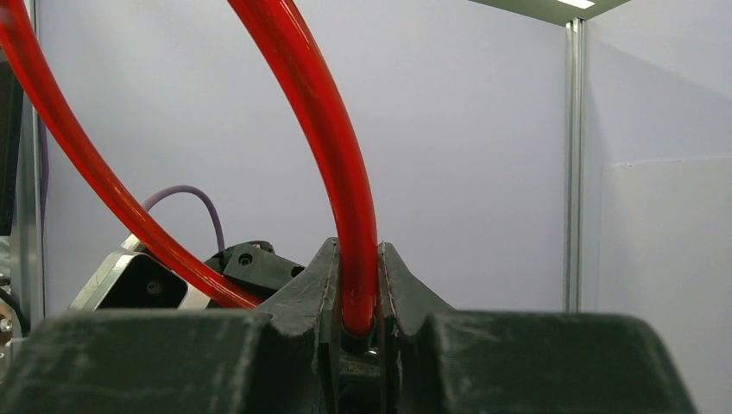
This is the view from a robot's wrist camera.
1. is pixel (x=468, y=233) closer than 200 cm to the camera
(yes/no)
yes
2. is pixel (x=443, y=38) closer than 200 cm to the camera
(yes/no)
yes
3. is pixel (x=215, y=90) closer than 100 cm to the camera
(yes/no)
yes
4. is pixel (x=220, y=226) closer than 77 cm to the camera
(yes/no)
yes
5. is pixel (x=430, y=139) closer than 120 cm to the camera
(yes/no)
yes
